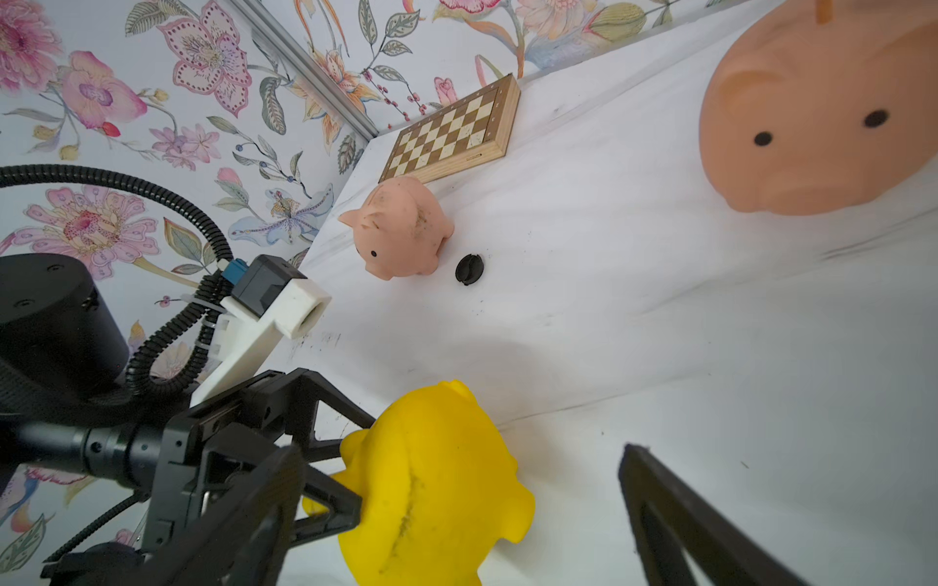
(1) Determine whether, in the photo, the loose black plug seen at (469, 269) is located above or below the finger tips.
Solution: above
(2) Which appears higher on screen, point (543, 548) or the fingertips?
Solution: the fingertips
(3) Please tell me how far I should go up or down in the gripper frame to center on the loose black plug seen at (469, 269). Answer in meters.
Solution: down by 0.07 m
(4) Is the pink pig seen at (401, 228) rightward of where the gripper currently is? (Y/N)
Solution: N
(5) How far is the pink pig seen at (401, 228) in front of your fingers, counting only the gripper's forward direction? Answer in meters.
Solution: about 0.29 m
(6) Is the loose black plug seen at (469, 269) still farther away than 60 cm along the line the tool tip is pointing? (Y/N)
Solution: N
